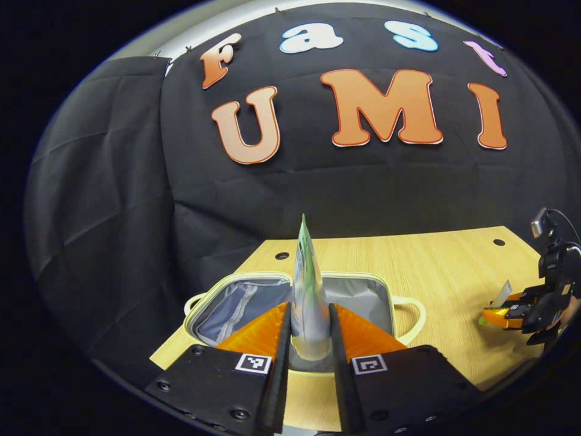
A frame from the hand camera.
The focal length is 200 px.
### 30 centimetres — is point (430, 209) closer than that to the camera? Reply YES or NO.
YES.

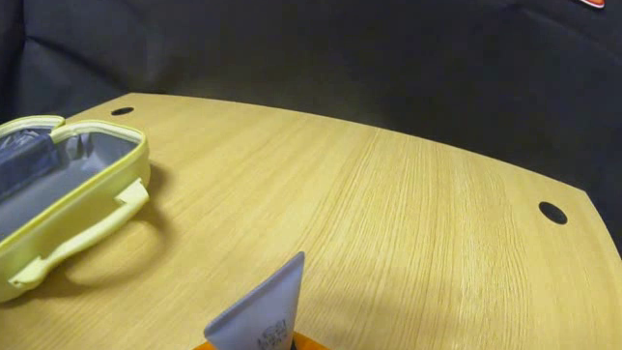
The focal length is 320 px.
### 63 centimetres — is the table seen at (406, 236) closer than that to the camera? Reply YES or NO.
YES.

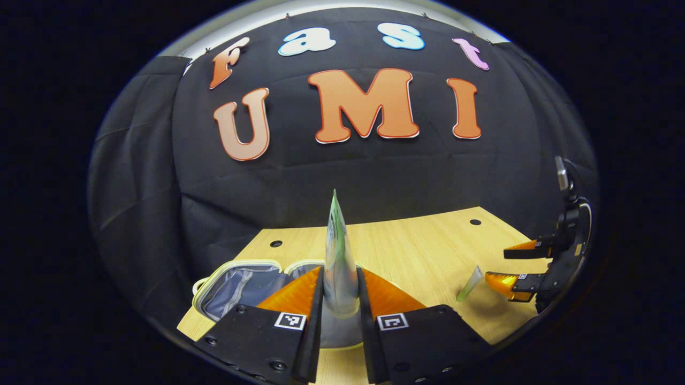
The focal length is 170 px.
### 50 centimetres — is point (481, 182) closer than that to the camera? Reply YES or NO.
YES.

